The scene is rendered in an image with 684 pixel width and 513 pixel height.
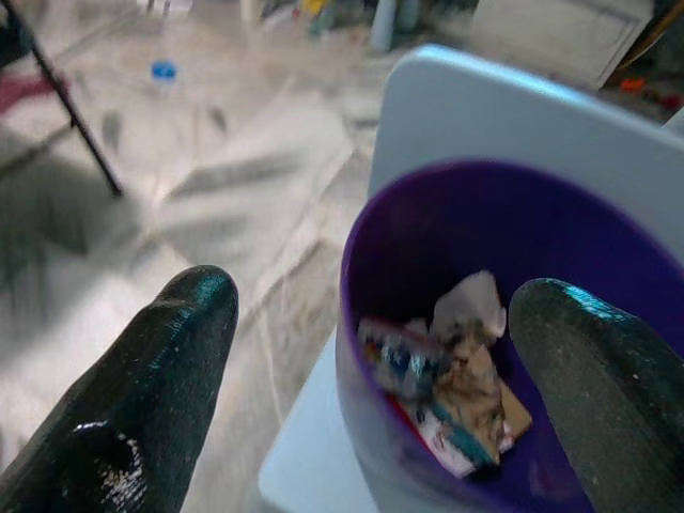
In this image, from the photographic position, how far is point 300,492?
0.46m

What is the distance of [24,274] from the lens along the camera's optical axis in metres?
0.87

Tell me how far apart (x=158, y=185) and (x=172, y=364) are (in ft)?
3.52

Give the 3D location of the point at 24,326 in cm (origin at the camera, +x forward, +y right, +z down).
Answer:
(81.6, -60.3, 13.3)

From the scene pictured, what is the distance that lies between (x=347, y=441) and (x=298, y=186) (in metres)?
0.73

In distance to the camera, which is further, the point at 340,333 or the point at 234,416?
the point at 234,416

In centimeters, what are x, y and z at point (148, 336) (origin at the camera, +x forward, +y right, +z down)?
(6.9, -3.1, 1.3)

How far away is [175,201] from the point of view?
1.02 metres

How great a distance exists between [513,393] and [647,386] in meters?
0.45

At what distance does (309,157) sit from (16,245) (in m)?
0.69

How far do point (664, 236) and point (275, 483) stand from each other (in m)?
0.46

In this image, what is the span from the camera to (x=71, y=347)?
31.69 inches

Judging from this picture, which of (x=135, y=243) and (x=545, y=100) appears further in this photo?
(x=135, y=243)

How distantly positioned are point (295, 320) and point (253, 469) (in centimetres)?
28.6

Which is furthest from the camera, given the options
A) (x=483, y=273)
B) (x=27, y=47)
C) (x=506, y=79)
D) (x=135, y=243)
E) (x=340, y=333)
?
(x=135, y=243)

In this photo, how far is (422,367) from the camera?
482 millimetres

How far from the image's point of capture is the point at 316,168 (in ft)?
3.75

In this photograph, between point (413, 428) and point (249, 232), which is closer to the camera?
point (413, 428)

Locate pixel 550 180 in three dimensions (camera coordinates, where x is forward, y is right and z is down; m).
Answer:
(0.363, 0.173, -0.063)

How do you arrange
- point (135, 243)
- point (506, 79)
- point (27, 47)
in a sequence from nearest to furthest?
point (506, 79) → point (27, 47) → point (135, 243)

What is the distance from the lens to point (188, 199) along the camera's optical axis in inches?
40.41

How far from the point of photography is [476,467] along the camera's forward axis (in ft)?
1.43

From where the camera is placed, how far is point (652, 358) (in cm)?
6.7
